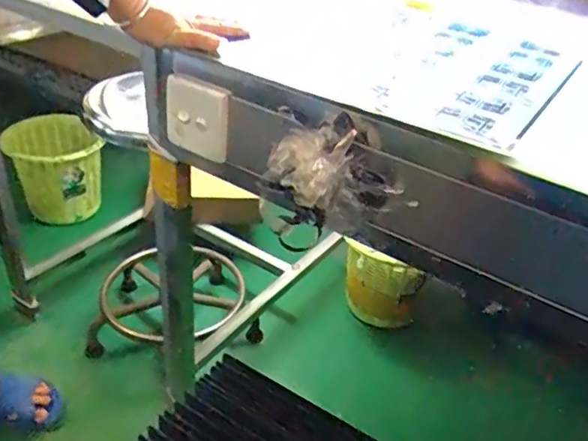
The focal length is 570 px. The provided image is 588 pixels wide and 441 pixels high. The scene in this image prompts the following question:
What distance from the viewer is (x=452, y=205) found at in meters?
0.538

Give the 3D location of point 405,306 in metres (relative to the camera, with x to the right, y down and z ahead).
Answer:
(0.255, 0.196, 1.295)

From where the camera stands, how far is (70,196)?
1.458 metres

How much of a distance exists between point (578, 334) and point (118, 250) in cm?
104.5

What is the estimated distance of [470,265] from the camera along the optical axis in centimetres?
55.9

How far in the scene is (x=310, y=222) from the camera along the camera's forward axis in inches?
24.40

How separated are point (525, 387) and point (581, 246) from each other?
82.6cm

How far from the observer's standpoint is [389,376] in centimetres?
134.6

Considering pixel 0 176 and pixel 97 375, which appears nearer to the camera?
pixel 0 176

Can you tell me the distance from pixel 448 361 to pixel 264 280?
1.508ft

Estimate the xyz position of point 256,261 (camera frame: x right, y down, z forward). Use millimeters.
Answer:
(-86, 95, 1325)

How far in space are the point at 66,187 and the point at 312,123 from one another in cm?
101.3

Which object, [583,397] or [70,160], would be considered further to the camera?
[70,160]

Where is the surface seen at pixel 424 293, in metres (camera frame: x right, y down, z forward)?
(0.291, 0.162, 1.258)

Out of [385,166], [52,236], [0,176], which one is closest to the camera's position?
[385,166]

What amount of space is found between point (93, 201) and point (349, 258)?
0.730m

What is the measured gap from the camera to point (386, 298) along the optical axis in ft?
4.236

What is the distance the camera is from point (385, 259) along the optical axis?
1192mm

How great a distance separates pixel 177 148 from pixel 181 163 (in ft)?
0.078

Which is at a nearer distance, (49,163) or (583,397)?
(583,397)

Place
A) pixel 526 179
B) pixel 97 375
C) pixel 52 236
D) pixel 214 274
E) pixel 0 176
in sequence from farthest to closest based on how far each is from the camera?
pixel 52 236 > pixel 214 274 > pixel 97 375 > pixel 0 176 > pixel 526 179

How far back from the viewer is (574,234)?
48.7 centimetres

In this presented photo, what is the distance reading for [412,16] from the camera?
1039 millimetres
